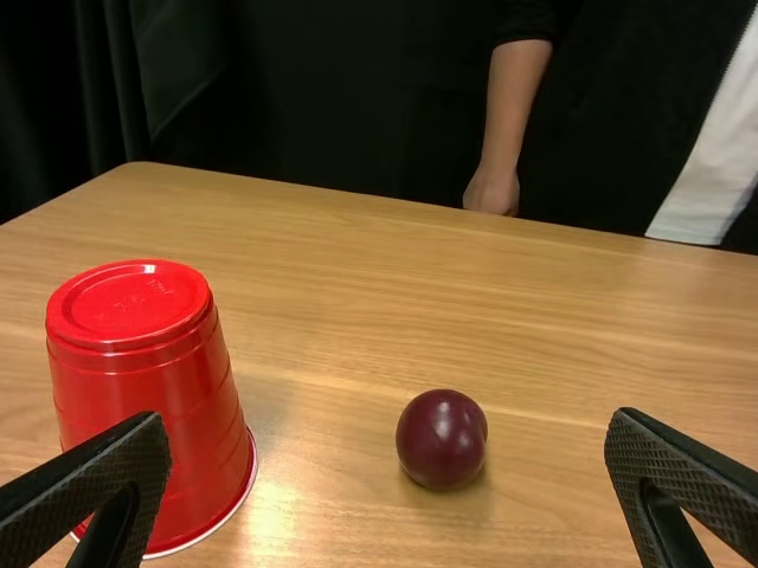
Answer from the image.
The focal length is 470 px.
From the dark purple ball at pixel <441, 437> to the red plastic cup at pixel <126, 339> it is 15.4 cm.
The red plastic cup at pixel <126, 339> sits 17.0 cm from the camera.
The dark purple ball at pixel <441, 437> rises 4.7 cm from the table.
